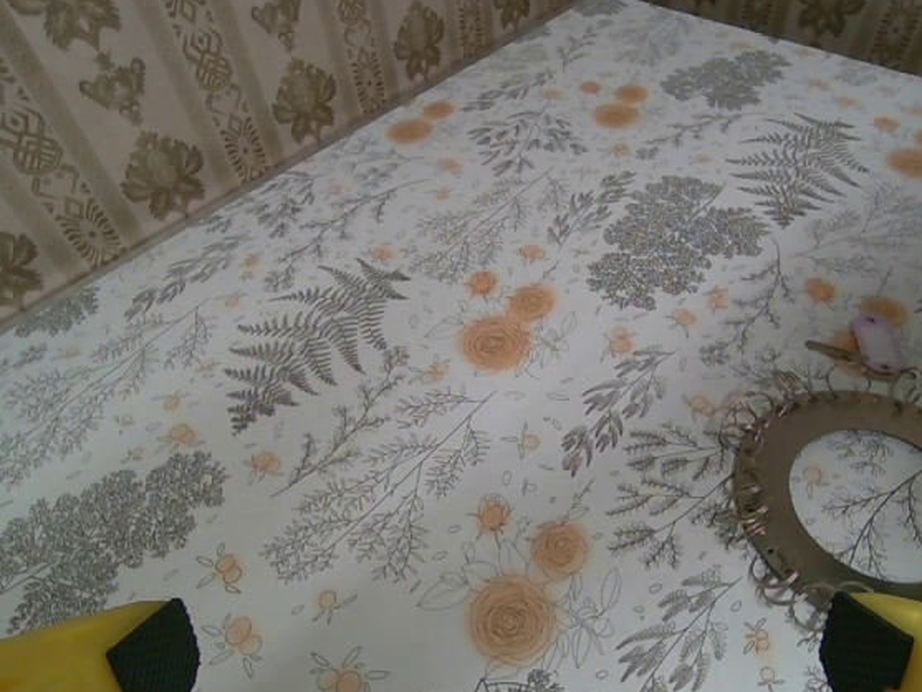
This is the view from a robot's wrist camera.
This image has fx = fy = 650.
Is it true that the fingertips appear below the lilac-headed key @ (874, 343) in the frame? yes
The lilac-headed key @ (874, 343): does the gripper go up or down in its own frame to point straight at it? down
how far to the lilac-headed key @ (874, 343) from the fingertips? approximately 375 mm
